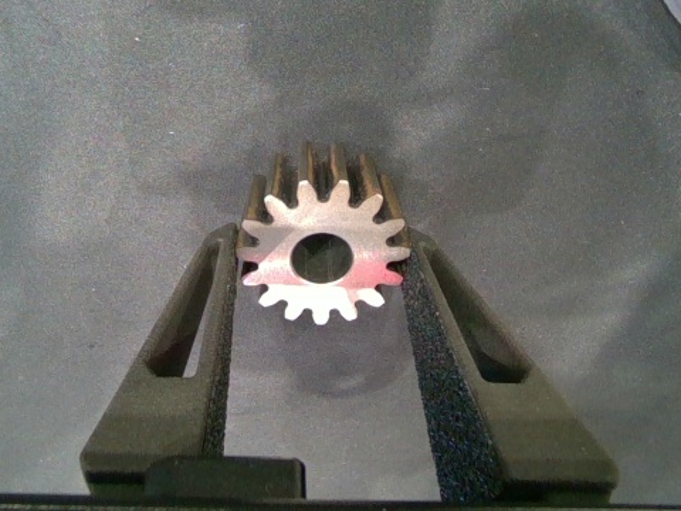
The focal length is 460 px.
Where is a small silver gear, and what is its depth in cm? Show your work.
Pixel: (324, 236)
Endpoints: (244, 219), (408, 249)
Apparent size = √((408 − 244)² + (249 − 219)²) = 167 px
Physical size ≈ 4.0 cm
Distance from the camera = focal length × physical size / apparent size = 460 × 4.0 / 167 = 11.0 cm
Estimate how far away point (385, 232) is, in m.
0.108
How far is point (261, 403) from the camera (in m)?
0.181
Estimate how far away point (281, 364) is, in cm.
16.8
